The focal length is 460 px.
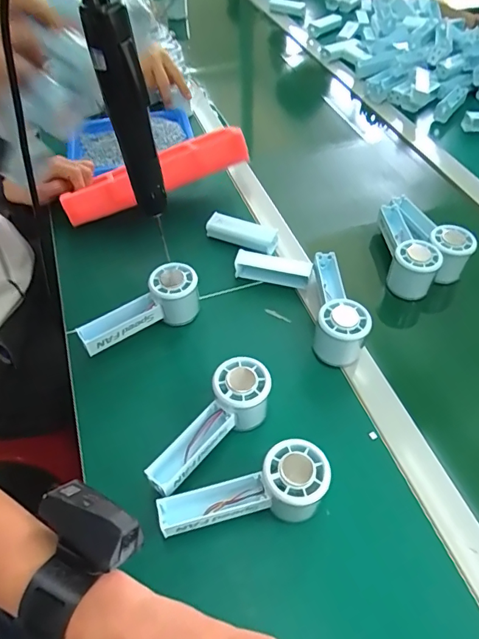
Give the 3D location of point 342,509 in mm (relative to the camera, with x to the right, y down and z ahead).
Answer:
(98, 180, 436)

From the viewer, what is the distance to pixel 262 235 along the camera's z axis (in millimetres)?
653

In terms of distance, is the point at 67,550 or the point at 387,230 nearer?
the point at 67,550

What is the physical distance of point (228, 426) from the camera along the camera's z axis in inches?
18.11

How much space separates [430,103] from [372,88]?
129mm

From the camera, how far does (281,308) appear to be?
606 mm

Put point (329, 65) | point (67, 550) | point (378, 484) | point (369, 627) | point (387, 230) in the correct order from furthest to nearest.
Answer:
1. point (329, 65)
2. point (387, 230)
3. point (378, 484)
4. point (369, 627)
5. point (67, 550)

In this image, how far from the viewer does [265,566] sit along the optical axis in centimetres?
39.9

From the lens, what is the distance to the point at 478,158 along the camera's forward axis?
36.14 inches

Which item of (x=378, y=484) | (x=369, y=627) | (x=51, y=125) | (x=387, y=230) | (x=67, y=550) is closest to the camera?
(x=67, y=550)

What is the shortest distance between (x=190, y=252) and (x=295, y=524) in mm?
423

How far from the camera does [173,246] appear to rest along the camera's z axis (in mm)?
695

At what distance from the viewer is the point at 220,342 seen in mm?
587

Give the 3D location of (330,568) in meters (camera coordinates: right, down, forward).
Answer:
(0.079, 0.217, 0.401)

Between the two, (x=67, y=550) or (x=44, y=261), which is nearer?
(x=67, y=550)

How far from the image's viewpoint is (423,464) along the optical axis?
461mm

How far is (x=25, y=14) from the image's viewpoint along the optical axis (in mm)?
412

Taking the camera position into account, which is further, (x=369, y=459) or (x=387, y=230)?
(x=387, y=230)

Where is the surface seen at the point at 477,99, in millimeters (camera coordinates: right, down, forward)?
(507, -469, 980)

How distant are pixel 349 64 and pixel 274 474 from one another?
106.2 centimetres

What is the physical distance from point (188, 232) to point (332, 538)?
0.469m

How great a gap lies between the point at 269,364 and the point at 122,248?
301 millimetres

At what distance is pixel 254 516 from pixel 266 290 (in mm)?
299
